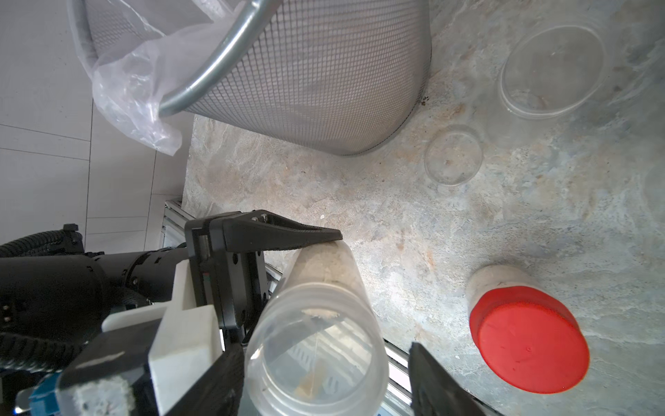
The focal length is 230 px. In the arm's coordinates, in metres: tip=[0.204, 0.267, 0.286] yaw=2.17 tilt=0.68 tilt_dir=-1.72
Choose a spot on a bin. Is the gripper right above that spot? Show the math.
Bin: at (306, 90)
Going straight down, the gripper lands at: (323, 354)
Error right in the image ≈ -0.051 m
Error up in the image ≈ 0.138 m
Image right, in the arm's axes = (cos(yaw), sin(yaw)) = (cos(2.17), sin(2.17)) = (-0.564, 0.826)
Image up, in the arm's axes = (-sin(yaw), cos(yaw)) = (-0.826, -0.564)
Move = error right × image right + error up × image up = -0.051 × (-0.564, 0.826) + 0.138 × (-0.826, -0.564) = (-0.085, -0.120) m
New position = tip + move = (0.204, 0.267) + (-0.085, -0.120) = (0.119, 0.147) m
Distance to move = √((-0.085)² + (-0.120)²) = 0.147 m
Lined up (within 0.02 m)? 0.147 ≥ 0.02, so no
